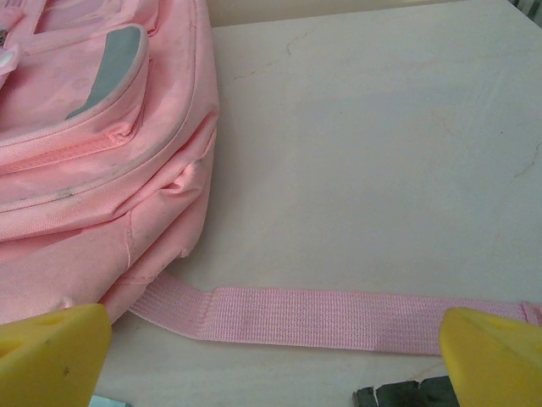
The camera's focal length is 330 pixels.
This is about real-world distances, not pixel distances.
(1) What's the length of the vector from the spot at pixel (234,234) to the spot at pixel (344,166)? Tell me briefly.
Solution: Roughly 88mm.
(2) depth from camera for the spot at pixel (255,389)
Tell me briefly.
Solution: 146mm or so.
(3) What's the depth to the spot at pixel (344,166)? Tell me briefly.
Solution: Roughly 226mm.
(4) How far away does the spot at pixel (205,302) sit from the point where this was shot? Tell me briefly.
Solution: About 174mm from the camera.
(5) how far away is the spot at pixel (369,310) from the spot at pixel (503,138)
Answer in a sentence.
Solution: That's roughly 163mm.
